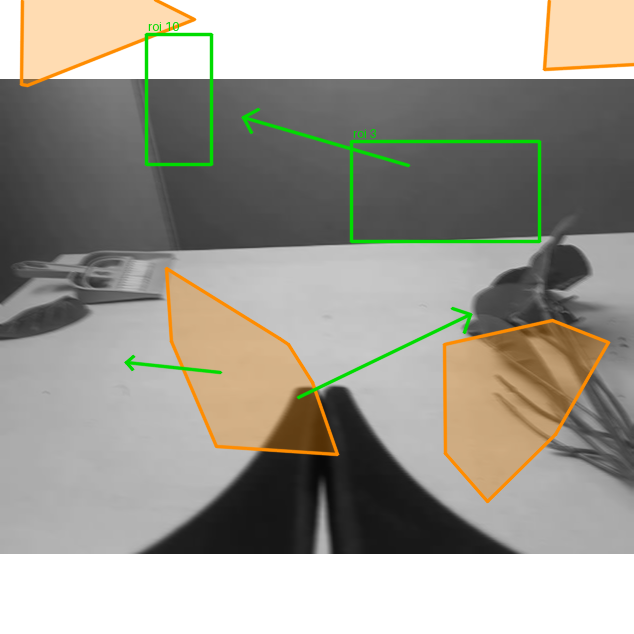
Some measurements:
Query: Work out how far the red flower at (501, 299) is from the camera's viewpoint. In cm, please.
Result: 46.4 cm.
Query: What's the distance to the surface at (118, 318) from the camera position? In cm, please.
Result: 54.5 cm.
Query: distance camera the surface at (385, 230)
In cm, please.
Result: 98.4 cm.
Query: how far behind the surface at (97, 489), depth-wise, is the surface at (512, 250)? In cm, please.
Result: 30.4 cm.
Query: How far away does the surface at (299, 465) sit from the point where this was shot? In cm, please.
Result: 8.2 cm.
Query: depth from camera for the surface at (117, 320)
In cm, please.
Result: 54.0 cm.
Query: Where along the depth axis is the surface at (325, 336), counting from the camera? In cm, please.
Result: 48.8 cm.
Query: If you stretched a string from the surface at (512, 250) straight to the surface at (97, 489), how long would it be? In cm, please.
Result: 54.3 cm.
